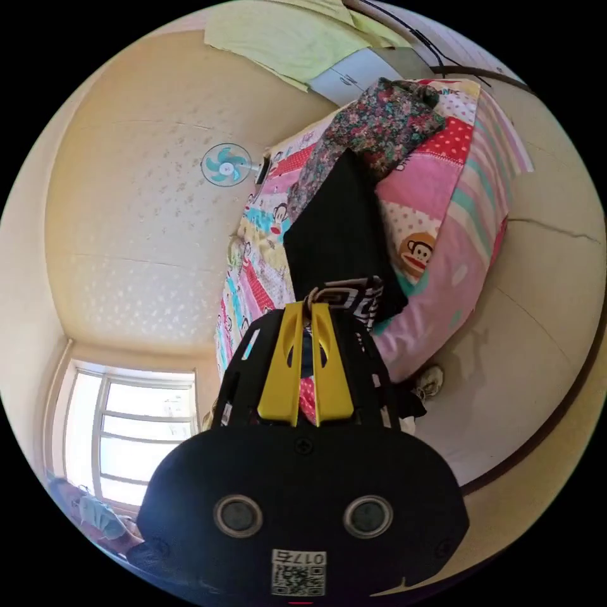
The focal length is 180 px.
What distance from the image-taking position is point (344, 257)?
0.278 meters

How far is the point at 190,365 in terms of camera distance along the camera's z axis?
6.501 ft

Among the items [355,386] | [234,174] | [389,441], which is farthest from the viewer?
[234,174]

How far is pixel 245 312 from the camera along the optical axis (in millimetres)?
984

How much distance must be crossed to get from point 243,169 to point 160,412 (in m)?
2.651

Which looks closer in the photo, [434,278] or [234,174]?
[434,278]

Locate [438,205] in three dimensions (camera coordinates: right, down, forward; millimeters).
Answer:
(189, -147, 181)

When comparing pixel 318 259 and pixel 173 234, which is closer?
pixel 318 259

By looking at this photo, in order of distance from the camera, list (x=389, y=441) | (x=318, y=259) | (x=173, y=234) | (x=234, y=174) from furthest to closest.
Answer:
(x=173, y=234) → (x=234, y=174) → (x=318, y=259) → (x=389, y=441)

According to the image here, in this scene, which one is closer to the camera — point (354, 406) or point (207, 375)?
point (354, 406)

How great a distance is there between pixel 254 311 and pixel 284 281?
33.4cm

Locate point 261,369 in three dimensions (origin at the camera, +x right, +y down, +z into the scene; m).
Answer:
(-0.018, 0.025, 0.073)

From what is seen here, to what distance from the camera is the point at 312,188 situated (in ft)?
1.279

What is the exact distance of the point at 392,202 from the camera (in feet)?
0.774

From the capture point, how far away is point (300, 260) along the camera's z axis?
397 millimetres

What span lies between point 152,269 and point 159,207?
594 millimetres

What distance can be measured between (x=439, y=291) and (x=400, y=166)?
215 millimetres

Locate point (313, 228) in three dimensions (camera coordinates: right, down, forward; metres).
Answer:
(0.021, -0.175, 0.357)

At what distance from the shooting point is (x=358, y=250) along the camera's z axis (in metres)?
0.252

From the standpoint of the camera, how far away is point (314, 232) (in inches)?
13.95

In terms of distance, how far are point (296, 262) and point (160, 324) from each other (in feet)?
6.940

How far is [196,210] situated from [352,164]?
1.498 meters

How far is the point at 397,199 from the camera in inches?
9.01
